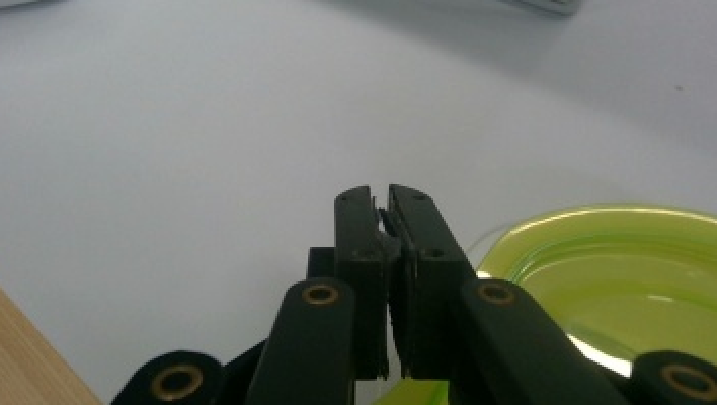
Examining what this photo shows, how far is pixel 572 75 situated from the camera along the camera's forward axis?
189mm

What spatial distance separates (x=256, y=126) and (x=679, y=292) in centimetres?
16.6

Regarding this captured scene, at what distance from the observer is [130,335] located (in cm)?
16.6

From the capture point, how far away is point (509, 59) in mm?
196

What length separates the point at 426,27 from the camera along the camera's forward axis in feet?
0.69

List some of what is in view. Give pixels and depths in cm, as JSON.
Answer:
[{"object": "translucent yellow-green plate", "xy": [643, 300], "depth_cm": 13.0}]

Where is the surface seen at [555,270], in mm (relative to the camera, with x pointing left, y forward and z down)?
(-59, 134, 20)

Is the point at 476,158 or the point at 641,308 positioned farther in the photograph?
the point at 476,158

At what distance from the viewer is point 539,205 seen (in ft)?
0.55

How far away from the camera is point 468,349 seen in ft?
0.22

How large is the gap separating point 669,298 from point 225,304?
0.14 meters

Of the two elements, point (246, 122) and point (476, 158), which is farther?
point (246, 122)

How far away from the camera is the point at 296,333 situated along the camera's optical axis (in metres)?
0.06

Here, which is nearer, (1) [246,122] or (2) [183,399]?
(2) [183,399]

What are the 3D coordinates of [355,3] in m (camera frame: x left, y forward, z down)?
(0.002, 0.221, -0.101)

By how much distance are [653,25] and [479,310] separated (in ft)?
0.63

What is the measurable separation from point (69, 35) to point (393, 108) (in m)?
0.19

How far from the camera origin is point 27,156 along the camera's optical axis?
20.8 centimetres
